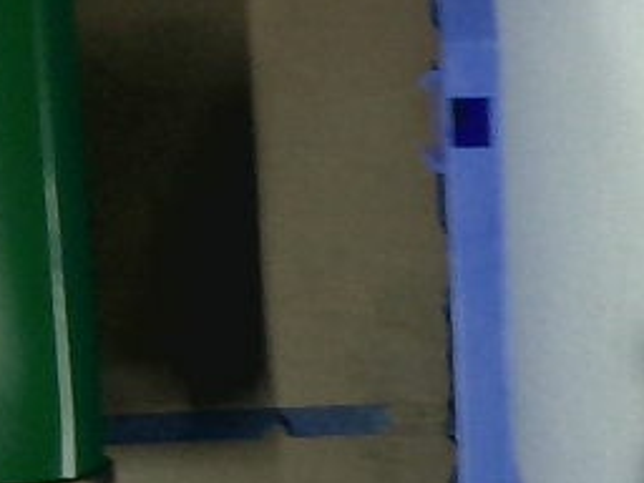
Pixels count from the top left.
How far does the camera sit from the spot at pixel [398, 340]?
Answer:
roughly 0.383 m
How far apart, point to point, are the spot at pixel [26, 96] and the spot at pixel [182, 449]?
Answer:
roughly 0.135 m
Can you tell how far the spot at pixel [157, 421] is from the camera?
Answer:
roughly 0.391 m
